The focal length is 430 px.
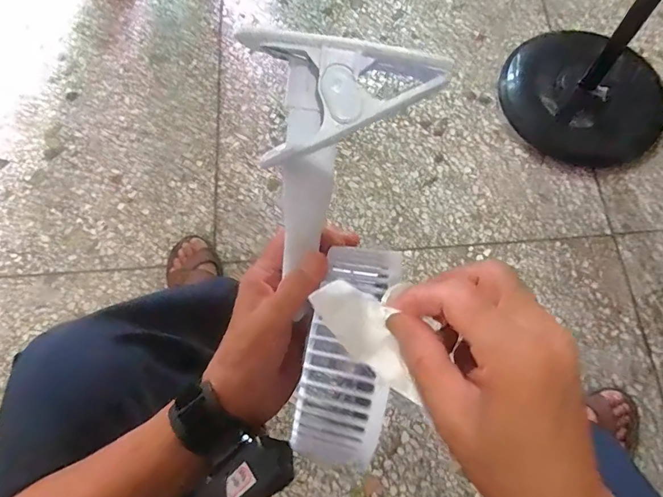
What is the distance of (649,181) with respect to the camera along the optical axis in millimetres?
921

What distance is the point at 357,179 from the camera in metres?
0.976

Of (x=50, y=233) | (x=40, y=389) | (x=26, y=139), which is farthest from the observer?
(x=26, y=139)

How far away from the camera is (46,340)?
366 mm

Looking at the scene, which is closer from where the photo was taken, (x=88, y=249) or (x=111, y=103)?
(x=88, y=249)

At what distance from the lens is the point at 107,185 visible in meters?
1.001

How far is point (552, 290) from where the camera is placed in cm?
84.9

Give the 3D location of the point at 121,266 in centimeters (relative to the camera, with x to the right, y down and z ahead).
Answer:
(-45.7, 4.0, 92.9)

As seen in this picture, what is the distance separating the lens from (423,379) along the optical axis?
0.226 metres

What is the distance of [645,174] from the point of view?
93.0 centimetres

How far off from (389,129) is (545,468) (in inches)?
35.35

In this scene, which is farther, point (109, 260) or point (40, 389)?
point (109, 260)

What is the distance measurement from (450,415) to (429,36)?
3.693 ft

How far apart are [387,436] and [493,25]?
3.391 feet

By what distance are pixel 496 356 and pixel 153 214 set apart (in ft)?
3.000

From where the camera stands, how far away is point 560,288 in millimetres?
851

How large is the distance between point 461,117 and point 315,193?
2.735ft

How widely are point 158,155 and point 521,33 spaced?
0.957 metres

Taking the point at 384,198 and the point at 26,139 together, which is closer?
the point at 384,198

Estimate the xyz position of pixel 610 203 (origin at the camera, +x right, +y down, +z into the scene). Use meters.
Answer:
(0.594, -0.095, 0.909)

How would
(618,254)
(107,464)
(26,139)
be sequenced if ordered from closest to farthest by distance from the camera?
(107,464) → (618,254) → (26,139)

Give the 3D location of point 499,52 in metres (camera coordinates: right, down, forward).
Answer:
(0.420, -0.491, 1.067)

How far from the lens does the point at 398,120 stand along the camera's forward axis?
1.017 metres
